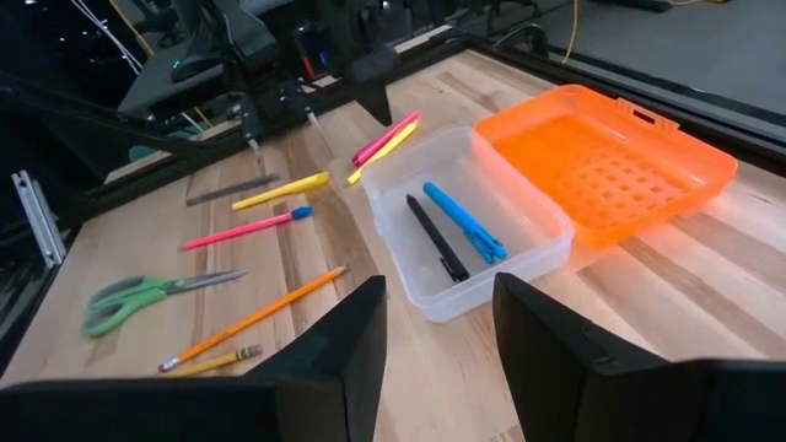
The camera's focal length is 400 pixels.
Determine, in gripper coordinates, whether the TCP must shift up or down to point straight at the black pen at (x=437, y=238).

Down.

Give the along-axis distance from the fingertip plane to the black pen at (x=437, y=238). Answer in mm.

About 236 millimeters.

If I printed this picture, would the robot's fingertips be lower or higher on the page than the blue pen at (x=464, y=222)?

Lower.

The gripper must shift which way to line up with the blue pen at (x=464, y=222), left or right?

Right.

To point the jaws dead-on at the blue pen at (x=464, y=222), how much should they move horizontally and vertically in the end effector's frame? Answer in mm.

Right: 46 millimeters, down: 69 millimeters.

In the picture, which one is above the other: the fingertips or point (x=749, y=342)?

The fingertips.

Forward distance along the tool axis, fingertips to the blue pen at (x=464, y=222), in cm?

About 23.4 centimeters.

